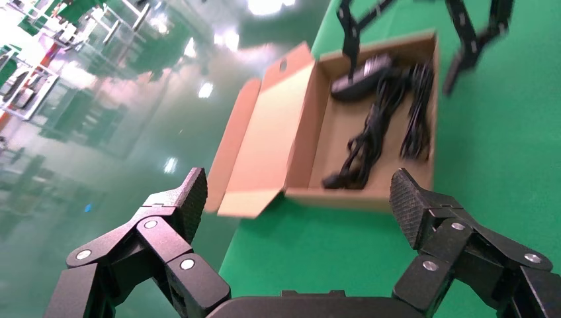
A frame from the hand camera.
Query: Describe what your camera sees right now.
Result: An open cardboard box holding black cables and a dark mouse-like object sits on a green surface, with black gripper fingers in the foreground, another black gripper at the top, and a shiny green floor to the left.
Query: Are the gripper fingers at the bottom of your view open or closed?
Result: They are open.
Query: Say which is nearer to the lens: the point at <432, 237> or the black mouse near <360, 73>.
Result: point at <432, 237>
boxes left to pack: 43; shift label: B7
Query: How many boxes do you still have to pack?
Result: 43 boxes
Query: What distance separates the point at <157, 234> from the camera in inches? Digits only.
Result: 3.9
